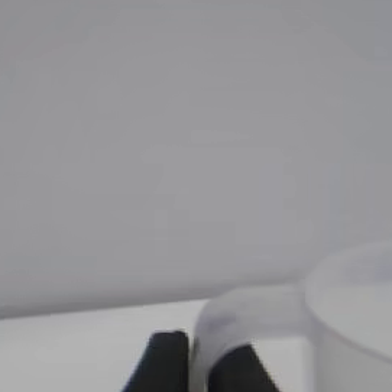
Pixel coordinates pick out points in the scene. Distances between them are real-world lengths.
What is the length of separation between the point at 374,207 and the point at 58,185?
17.5cm

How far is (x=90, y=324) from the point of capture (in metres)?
0.411

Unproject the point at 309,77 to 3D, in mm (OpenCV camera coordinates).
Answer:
(59, -62, 390)

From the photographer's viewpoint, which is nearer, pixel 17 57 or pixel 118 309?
pixel 17 57

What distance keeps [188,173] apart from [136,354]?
100mm

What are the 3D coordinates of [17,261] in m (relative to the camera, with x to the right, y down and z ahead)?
(-0.099, 0.036, 0.416)

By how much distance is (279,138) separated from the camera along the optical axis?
398mm

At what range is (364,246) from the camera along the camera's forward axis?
0.428 metres

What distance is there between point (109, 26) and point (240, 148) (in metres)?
0.092

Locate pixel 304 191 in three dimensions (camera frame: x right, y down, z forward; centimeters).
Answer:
(6.0, -0.2, 41.2)

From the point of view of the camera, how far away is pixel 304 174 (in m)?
0.408

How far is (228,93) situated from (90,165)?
82 millimetres

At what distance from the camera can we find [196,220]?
1.362 feet

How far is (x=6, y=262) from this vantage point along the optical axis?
41.6cm

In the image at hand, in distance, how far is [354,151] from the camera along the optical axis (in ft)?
1.332

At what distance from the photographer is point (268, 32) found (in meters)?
0.379

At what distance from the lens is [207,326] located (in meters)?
0.405

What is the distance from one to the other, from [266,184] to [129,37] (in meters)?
0.108

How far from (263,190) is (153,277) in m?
0.081
